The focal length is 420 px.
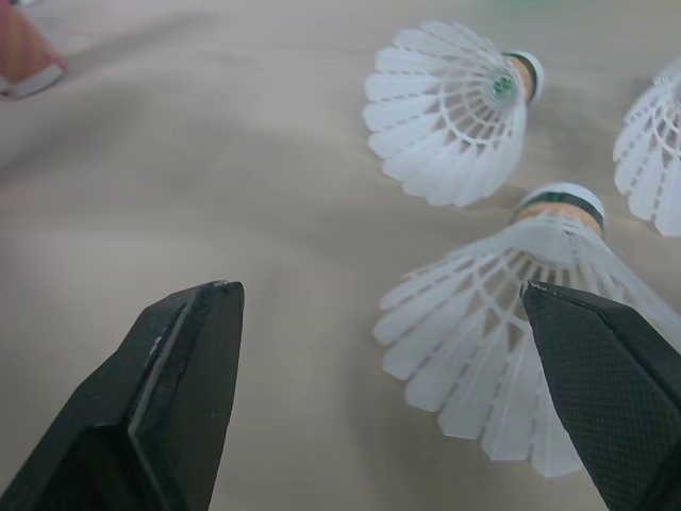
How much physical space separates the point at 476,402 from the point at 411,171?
100mm

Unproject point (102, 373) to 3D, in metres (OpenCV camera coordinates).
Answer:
(-0.035, 0.017, 0.061)

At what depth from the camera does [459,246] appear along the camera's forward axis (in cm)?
14.4

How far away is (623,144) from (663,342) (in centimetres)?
11.1

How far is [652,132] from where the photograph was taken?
0.142 meters

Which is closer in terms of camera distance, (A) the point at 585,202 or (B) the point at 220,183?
(A) the point at 585,202

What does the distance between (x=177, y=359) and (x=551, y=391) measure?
0.252ft

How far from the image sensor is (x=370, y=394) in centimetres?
11.4

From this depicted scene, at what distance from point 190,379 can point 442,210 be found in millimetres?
117

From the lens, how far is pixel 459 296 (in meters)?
0.130

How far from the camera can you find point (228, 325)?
8.8 centimetres

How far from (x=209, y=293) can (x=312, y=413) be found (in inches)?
1.97

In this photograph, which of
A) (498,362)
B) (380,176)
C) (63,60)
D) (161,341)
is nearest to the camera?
(161,341)

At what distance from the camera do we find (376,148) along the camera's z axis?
7.36 inches

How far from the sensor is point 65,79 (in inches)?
13.49

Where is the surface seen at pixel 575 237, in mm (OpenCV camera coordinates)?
(69, -5, 124)

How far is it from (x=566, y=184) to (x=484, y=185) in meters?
0.032

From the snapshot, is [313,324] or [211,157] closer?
[313,324]

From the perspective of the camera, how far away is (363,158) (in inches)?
7.40

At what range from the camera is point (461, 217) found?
153 millimetres

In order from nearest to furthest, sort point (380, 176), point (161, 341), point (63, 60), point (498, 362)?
point (161, 341)
point (498, 362)
point (380, 176)
point (63, 60)

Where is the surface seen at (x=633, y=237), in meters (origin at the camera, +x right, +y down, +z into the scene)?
(0.094, -0.006, 0.134)

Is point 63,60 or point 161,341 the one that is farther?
point 63,60
